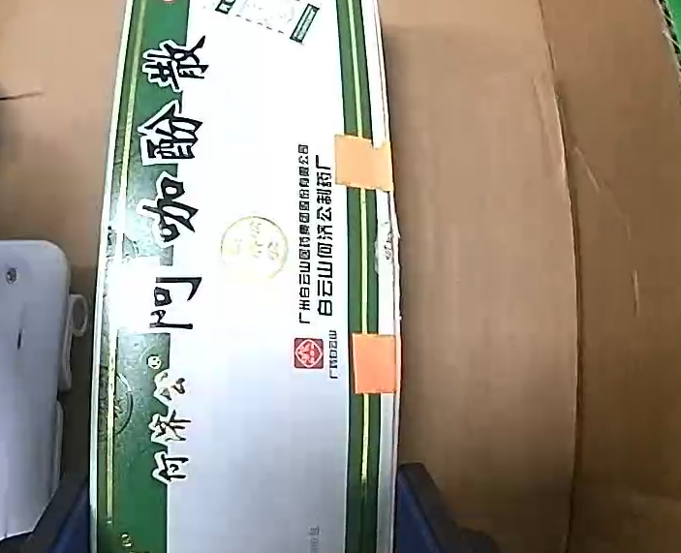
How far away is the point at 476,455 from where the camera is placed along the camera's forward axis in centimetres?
15.8

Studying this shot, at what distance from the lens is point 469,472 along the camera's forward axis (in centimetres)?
15.7

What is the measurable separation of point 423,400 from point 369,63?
0.090 meters

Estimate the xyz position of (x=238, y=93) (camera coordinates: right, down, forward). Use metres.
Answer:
(-0.023, -0.044, 0.137)

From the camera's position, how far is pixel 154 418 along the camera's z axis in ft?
0.390

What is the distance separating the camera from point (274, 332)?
12.8cm

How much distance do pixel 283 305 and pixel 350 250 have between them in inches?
0.77

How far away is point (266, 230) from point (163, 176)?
2.7 centimetres

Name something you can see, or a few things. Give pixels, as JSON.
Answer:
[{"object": "open cardboard carton", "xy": [612, 193]}]

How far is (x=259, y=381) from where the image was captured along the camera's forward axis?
4.93 inches

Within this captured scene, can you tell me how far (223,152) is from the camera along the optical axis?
0.443 ft

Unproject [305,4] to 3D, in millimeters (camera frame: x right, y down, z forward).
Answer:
(-7, -71, 143)

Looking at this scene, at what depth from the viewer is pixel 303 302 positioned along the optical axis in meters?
0.131

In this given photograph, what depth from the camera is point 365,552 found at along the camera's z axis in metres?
0.118

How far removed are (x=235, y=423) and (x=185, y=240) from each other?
42mm

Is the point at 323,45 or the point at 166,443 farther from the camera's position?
the point at 323,45

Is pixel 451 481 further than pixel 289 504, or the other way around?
pixel 451 481
